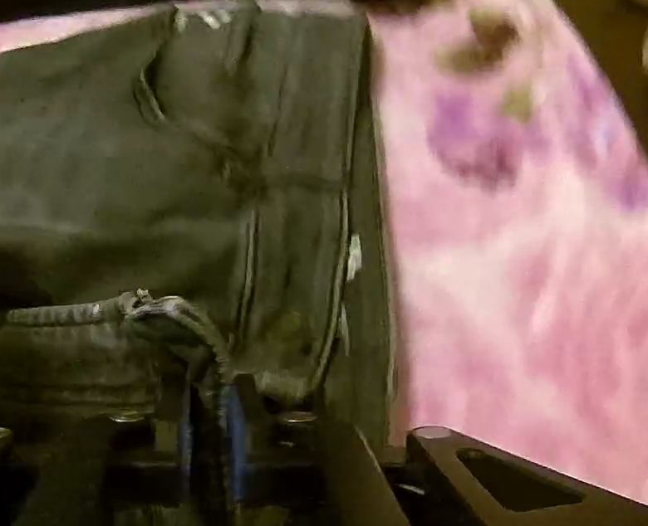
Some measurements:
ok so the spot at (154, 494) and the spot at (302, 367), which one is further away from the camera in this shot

The spot at (302, 367).

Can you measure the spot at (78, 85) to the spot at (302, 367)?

8.5 inches.

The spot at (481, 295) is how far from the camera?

10.7 inches.

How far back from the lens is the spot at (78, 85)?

13.2 inches.

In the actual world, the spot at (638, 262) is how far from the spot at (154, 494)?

10.4 inches.

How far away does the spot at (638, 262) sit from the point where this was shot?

11.0 inches.

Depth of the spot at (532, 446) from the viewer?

9.5 inches.

